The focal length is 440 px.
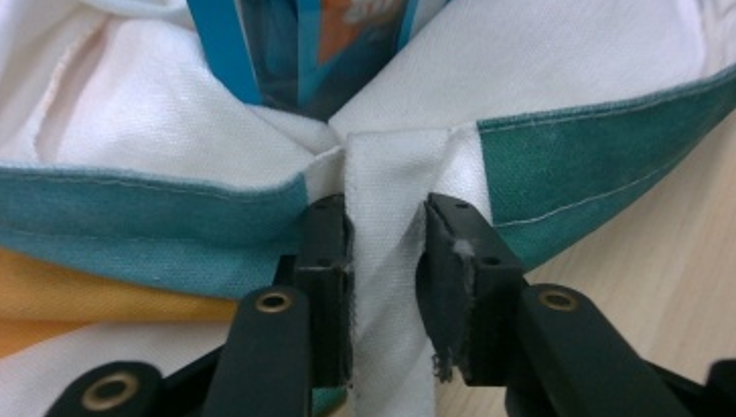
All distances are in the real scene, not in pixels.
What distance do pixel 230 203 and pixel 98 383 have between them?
0.044 m

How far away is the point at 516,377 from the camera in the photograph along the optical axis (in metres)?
0.074

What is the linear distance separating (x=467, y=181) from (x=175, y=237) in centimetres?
6.9

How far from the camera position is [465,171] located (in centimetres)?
10.8

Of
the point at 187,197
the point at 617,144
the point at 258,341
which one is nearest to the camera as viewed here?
the point at 258,341

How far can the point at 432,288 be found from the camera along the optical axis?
3.62 inches

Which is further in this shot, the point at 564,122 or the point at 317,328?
the point at 564,122

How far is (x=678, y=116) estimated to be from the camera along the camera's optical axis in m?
0.127

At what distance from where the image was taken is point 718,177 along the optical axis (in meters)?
0.173

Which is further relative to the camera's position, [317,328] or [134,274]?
[134,274]

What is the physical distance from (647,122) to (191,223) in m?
0.120

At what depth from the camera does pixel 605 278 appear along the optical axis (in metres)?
0.148

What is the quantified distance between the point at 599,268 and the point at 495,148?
0.070m

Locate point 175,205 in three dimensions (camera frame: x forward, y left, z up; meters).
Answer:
(0.091, 0.040, 0.001)

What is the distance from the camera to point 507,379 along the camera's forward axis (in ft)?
0.253

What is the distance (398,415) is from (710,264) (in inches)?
4.92

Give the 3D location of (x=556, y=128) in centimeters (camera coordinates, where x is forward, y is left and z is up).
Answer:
(10.8, -4.6, 2.0)

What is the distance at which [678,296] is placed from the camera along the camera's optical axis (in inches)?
5.78

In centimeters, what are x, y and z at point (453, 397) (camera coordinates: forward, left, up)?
(11.1, -2.1, -4.7)

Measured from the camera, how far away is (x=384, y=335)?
0.102 m

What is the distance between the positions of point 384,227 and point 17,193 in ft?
0.244

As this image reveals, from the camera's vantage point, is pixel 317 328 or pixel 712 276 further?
pixel 712 276

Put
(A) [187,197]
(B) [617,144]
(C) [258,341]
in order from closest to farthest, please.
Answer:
1. (C) [258,341]
2. (A) [187,197]
3. (B) [617,144]
